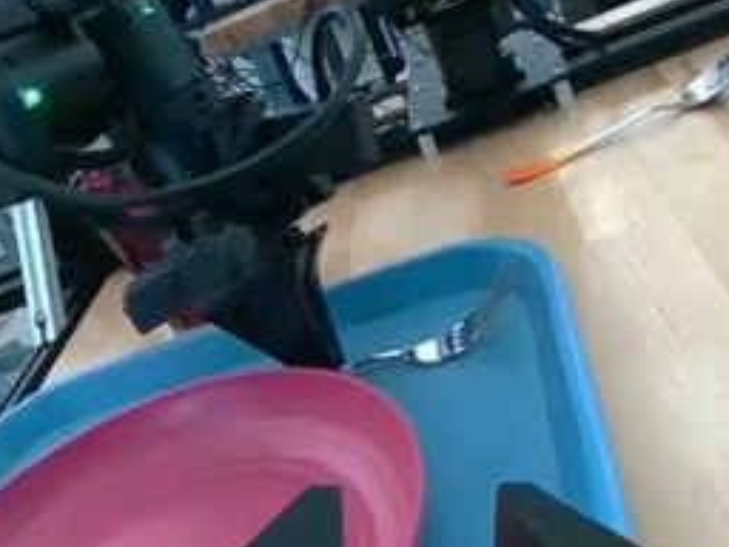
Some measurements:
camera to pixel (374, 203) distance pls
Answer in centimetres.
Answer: 68.2 cm
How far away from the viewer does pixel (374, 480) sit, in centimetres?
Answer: 36.0 cm
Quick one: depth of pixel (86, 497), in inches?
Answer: 17.0 in
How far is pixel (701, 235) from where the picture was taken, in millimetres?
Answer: 463 mm
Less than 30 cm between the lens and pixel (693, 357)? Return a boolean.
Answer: false
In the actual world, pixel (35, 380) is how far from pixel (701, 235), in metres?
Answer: 0.454 m
